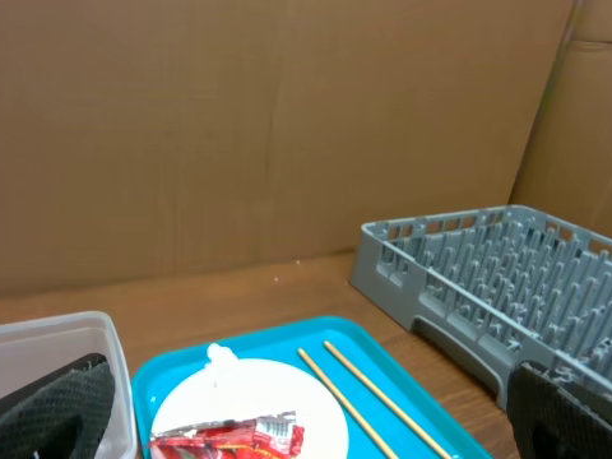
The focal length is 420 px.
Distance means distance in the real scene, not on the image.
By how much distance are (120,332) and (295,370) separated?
239mm

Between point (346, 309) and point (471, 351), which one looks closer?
point (471, 351)

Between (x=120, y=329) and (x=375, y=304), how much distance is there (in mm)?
379

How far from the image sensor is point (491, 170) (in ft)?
3.089

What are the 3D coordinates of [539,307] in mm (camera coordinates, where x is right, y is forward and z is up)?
(389, 677, -130)

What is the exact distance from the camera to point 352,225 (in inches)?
31.99

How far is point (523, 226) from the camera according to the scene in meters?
0.923

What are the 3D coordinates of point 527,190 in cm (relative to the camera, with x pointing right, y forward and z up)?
(55.1, 101.9, 9.7)

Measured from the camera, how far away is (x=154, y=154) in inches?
23.20

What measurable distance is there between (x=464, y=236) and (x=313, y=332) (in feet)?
1.245

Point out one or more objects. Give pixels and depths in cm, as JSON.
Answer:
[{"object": "white tissue", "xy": [217, 361], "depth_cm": 47.4}]

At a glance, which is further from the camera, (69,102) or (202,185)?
(202,185)

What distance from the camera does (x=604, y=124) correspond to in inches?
34.06

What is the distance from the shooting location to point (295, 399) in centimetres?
44.9

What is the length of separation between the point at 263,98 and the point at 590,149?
73.8cm

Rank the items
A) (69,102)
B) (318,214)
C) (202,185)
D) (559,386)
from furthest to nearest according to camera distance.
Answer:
1. (318,214)
2. (202,185)
3. (69,102)
4. (559,386)

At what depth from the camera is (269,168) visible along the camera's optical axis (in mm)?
681

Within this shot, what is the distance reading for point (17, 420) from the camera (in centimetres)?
6.6
